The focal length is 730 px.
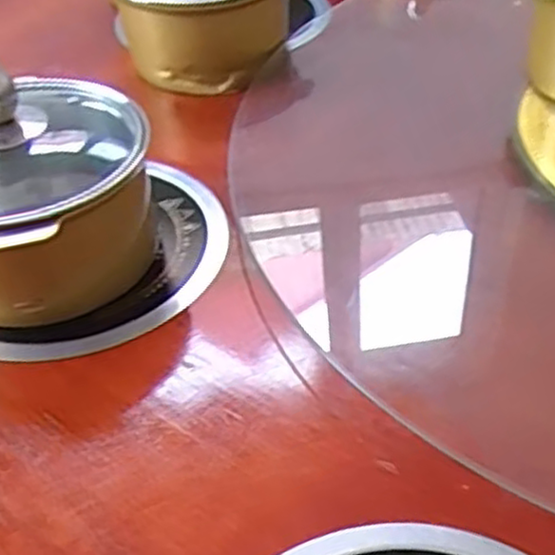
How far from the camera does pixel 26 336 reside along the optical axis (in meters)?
0.471

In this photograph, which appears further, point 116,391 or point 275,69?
point 275,69

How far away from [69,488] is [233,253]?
208 millimetres

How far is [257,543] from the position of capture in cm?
35.2

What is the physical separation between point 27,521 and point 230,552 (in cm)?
10.6

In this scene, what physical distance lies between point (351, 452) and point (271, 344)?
0.092 meters

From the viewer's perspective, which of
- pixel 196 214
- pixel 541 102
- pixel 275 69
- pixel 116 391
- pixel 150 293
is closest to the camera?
pixel 116 391

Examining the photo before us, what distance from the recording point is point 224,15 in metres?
0.650

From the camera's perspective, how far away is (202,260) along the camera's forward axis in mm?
516

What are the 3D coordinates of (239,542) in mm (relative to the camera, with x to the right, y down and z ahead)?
(-19, 132, 355)

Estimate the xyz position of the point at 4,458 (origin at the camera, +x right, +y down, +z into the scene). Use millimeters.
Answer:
(-148, 99, 402)

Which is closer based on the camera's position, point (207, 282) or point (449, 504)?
point (449, 504)

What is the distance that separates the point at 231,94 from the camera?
0.683m

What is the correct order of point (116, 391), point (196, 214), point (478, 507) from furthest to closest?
point (196, 214), point (116, 391), point (478, 507)

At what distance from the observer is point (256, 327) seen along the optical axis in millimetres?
465

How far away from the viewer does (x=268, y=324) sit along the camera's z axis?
1.529 ft

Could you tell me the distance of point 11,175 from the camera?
53.8 centimetres

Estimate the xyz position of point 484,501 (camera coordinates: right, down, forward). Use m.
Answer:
(0.107, 0.116, 0.363)

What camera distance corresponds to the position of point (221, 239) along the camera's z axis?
1.766ft

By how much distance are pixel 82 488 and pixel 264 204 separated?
1.417 m

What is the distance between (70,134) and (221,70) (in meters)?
0.226

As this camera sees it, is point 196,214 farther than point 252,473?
Yes

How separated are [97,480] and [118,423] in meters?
0.041
